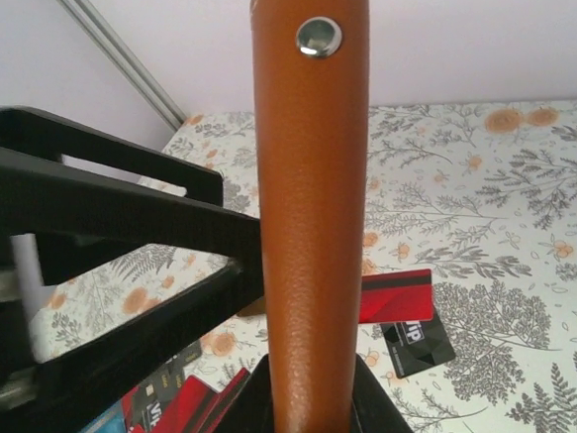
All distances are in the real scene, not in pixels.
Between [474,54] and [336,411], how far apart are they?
50.1 cm

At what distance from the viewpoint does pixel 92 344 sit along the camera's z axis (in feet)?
0.303

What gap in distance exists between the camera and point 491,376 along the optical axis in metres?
0.327

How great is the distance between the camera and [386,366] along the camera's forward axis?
1.223 feet

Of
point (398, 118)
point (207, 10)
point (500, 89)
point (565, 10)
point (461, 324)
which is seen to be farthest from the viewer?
point (207, 10)

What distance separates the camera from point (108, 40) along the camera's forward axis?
75.3cm

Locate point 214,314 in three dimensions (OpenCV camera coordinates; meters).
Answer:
(-0.018, 0.024, 0.103)

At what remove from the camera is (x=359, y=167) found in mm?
62

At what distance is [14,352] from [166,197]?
40 millimetres

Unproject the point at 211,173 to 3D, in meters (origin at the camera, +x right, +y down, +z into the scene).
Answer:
(-0.031, -0.017, 0.173)

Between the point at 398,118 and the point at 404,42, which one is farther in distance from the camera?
the point at 398,118

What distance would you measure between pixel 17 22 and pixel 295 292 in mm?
789

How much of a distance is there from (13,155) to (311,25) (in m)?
0.057

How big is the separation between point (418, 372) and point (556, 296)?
131 millimetres

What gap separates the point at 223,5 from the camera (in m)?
0.589

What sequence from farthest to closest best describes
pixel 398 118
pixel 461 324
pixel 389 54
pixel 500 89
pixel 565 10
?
pixel 398 118 → pixel 389 54 → pixel 500 89 → pixel 565 10 → pixel 461 324

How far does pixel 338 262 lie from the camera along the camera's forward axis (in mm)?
61

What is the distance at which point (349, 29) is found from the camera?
0.063m

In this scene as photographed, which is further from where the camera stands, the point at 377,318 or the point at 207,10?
the point at 207,10

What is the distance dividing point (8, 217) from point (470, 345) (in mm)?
358

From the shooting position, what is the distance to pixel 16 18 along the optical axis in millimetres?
662

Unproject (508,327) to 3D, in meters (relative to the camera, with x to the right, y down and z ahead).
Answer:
(0.184, 0.093, 0.343)

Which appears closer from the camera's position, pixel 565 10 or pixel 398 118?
pixel 565 10
